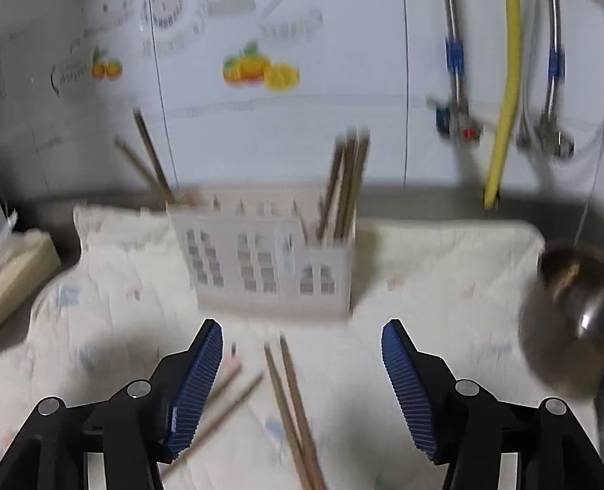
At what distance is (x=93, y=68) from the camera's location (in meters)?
0.375

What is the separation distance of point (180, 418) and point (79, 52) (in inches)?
21.84

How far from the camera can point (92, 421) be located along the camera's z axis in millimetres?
60

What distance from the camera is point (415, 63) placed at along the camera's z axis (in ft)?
1.091

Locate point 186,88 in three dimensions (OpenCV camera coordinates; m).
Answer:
(-0.156, -0.211, 0.387)

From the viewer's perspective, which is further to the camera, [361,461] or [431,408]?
[361,461]

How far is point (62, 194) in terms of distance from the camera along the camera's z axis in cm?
51.1

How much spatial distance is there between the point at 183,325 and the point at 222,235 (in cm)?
13.5

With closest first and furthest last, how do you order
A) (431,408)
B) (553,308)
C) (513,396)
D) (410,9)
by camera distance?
(431,408)
(553,308)
(513,396)
(410,9)

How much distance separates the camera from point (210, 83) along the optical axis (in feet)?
1.248

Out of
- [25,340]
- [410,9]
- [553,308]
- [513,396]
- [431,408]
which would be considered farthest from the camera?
[25,340]

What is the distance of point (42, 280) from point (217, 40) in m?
0.517

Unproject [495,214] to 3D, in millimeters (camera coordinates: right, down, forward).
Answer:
(265, -42, 392)

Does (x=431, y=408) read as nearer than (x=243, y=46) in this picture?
Yes

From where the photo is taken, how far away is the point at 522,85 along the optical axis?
0.974ft

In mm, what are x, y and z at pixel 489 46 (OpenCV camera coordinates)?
(230, -243, 297)

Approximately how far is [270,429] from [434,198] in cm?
33.3

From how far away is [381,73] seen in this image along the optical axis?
1.139 ft

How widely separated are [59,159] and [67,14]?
271 millimetres

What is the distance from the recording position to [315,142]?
1.338 feet

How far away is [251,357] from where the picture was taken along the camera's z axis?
1.074 ft

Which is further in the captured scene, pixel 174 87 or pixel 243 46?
pixel 174 87

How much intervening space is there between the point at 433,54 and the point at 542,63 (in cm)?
15.3
